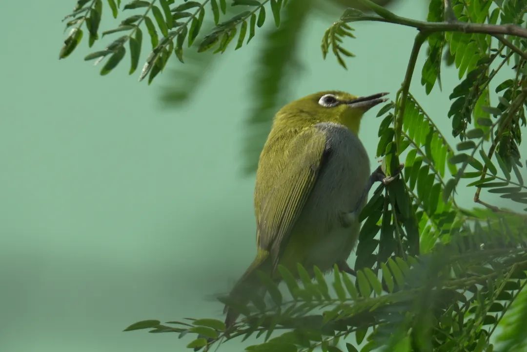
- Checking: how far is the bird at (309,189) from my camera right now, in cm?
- Its depth is about 38.3 centimeters.
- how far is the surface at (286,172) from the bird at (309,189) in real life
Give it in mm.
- Around 12 millimeters.
